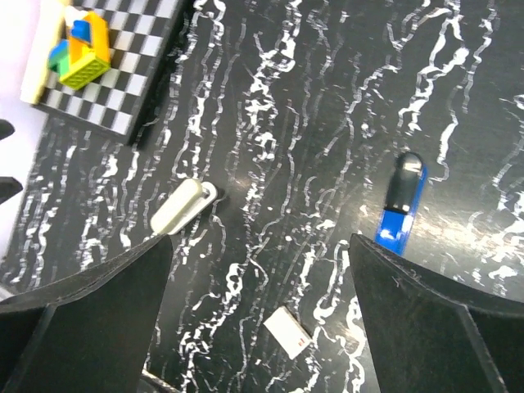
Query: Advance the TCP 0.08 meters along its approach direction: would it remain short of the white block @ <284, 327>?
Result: no
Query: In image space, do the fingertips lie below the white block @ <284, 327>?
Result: no
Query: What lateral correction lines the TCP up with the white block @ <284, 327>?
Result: 2.8 centimeters to the right
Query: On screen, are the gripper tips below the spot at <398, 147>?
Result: yes
